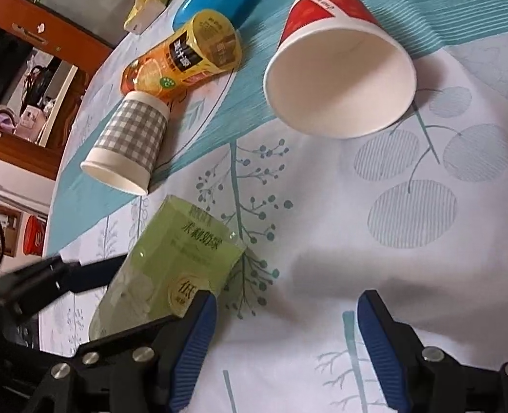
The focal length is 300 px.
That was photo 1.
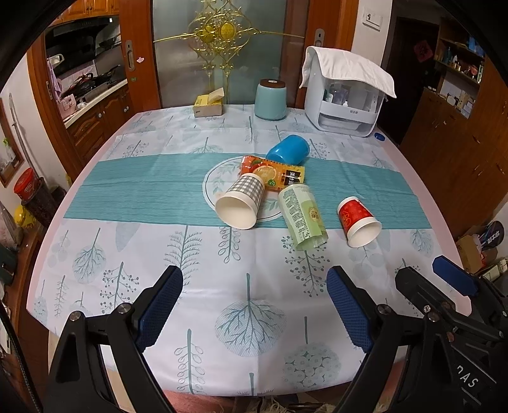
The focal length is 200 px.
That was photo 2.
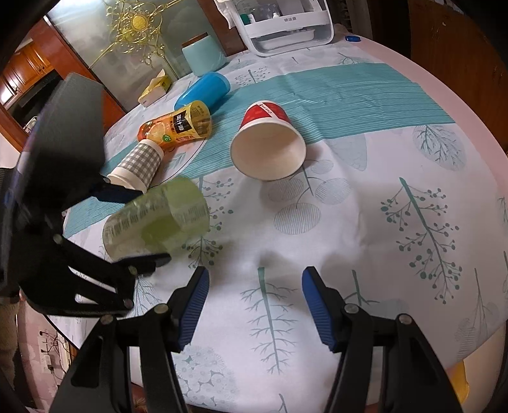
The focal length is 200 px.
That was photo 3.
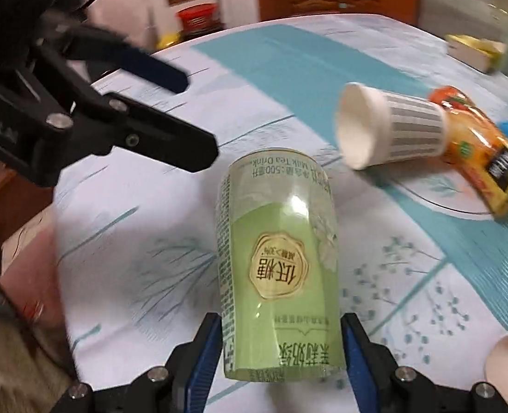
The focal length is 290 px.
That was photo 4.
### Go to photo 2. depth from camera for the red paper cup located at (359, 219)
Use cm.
Approximately 29.8 cm.

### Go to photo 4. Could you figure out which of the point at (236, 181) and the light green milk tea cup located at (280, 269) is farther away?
The point at (236, 181).

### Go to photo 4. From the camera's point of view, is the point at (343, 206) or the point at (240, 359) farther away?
The point at (343, 206).

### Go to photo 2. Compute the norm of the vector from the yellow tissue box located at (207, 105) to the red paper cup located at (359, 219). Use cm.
Approximately 59.8 cm.

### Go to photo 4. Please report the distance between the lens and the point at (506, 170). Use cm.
Approximately 15.6 cm.

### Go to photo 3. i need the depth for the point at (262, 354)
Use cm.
Approximately 12.7 cm.

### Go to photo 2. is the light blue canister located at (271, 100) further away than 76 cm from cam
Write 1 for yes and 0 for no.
0

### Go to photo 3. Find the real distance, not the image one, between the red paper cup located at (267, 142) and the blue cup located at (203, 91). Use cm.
Approximately 21.4 cm.

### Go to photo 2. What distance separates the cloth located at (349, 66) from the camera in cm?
Approximately 40.5 cm.

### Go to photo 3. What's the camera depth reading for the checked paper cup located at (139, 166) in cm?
Approximately 24.7 cm.

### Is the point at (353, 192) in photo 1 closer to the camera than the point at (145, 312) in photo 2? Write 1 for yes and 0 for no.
0

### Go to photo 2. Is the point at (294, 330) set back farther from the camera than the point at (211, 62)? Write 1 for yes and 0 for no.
0

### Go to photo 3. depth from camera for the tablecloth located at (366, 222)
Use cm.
Approximately 15.3 cm.

